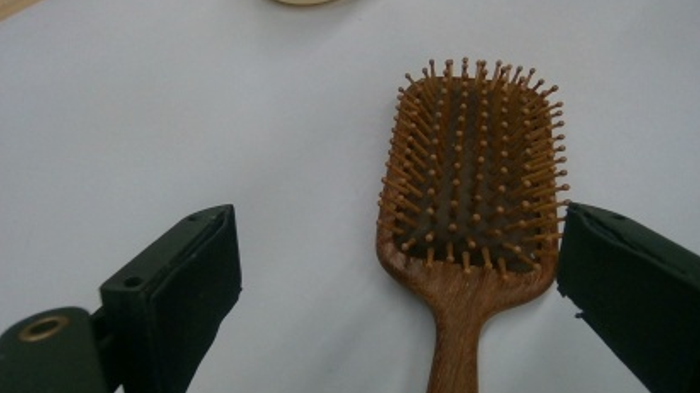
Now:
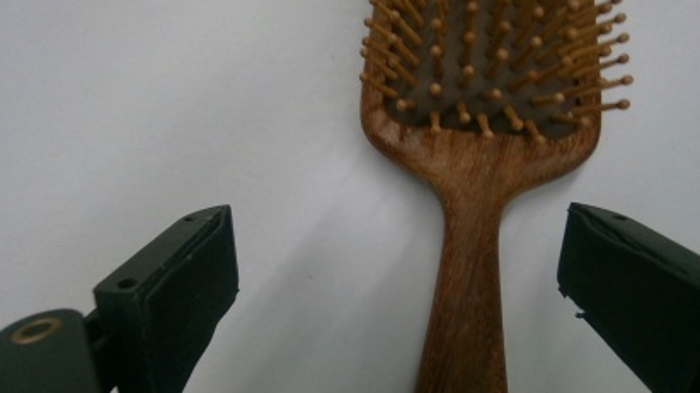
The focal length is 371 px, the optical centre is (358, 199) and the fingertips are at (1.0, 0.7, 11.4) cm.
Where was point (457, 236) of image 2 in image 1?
[444, 346]
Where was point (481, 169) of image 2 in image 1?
[464, 294]
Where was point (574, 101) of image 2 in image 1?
[537, 244]
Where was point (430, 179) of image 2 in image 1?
[426, 299]
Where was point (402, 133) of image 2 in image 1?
[406, 262]
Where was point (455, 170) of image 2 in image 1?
[445, 294]
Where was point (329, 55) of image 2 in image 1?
[354, 190]
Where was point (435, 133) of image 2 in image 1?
[429, 267]
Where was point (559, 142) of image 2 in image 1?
[524, 275]
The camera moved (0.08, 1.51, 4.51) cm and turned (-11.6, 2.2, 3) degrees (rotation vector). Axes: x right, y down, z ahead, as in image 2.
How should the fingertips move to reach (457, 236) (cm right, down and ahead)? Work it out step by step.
In image 1: (444, 346)
Lens distortion: small
Corrected for the turn = (444, 346) rotated by (11.6, -2.2, -3) degrees = (430, 260)
Disparity in x = 430 - 457 = -27 px
Pixels from centre = 430 - 358 = 72 px
Depth = (focal length · move right - pixels from centre · move ahead) / disparity = (371 · 0.08 - 72 · 4.51) / (-27) = (29.68 - 324.72) / (-27) = -295.04 / (-27) = 10.9 cm
Right of the camera = (x - centre x) · depth / focal length = (457 - 358) · 10.9 / 371 = 2.9 cm
Down from the camera = (y - centre y) · depth / focal length = (236 - 199) · 10.9 / 371 = 1.1 cm
Offset = (right, down, depth) - fingertips = (2.9, 1.1, 10.9) - (1.0, 0.7, 11.4) = (1.9, 0.4, -0.5) cm
Would closing now pinch that exact spot? yes
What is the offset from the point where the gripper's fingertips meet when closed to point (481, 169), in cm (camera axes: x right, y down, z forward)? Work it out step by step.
In image 1: (464, 294)
Lens distortion: small
Corrected for the turn = (464, 294) rotated by (11.6, -2.2, -3) degrees = (449, 211)
Disparity in y = 211 - 169 = 42 px
Pixels from centre = 211 - 199 = 12 px
Depth = (focal length · move down - pixels from centre · move ahead) / disparity = (371 · 1.51 - 12 · 4.51) / 42 = (560.21 - 54.12) / 42 = 506.09 / 42 = 12.0 cm
Right of the camera = (x - centre x) · depth / focal length = (481 - 358) · 12.0 / 371 = 4.0 cm
Down from the camera = (y - centre y) · depth / focal length = (169 - 199) · 12.0 / 371 = -1.0 cm
Offset = (right, down, depth) - fingertips = (4.0, -1.0, 12.0) - (1.0, 0.7, 11.4) = (3.0, -1.7, 0.6) cm
Would closing now pinch that exact spot? maybe
